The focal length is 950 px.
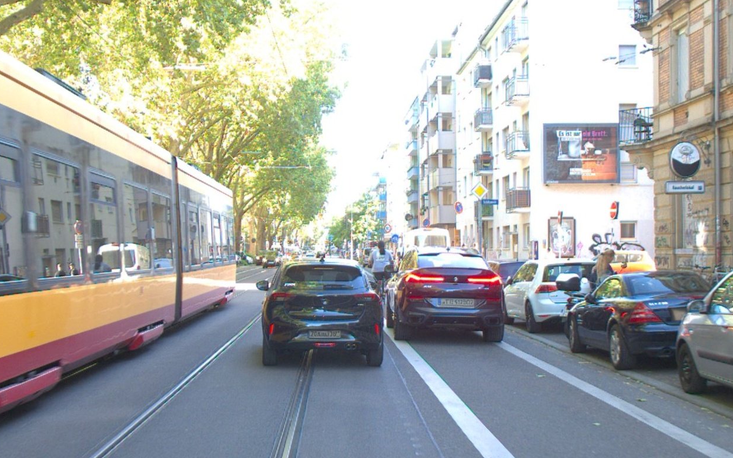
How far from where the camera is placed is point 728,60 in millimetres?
24825

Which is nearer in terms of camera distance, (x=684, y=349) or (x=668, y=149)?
(x=684, y=349)

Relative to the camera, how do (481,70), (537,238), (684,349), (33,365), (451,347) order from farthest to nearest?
(481,70) → (537,238) → (451,347) → (684,349) → (33,365)

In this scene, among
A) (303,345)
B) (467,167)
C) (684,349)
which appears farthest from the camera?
(467,167)

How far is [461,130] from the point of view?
71458 mm

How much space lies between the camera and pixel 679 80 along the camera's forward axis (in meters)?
28.0

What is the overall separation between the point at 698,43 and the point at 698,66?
605 millimetres

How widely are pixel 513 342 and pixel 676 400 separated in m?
6.79

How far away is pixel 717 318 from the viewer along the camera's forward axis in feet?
34.1

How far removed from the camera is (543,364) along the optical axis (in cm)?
1387

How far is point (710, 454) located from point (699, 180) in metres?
19.0

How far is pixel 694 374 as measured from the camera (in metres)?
11.1

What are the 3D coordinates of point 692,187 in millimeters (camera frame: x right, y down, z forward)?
(8662, -1056, 25488)

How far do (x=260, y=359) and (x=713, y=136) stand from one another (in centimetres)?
1642

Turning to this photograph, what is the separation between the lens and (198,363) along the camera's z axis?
13528mm

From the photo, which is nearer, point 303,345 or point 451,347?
point 303,345

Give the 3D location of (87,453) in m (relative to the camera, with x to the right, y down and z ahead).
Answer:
(-2.20, 1.69, 7.40)

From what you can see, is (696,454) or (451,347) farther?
(451,347)

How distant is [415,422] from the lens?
8844 mm

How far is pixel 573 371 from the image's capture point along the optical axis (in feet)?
42.9

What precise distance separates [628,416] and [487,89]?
53161 mm

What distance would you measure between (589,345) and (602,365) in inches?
67.6

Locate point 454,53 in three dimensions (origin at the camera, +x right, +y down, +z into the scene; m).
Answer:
(6.98, -13.21, 75.72)
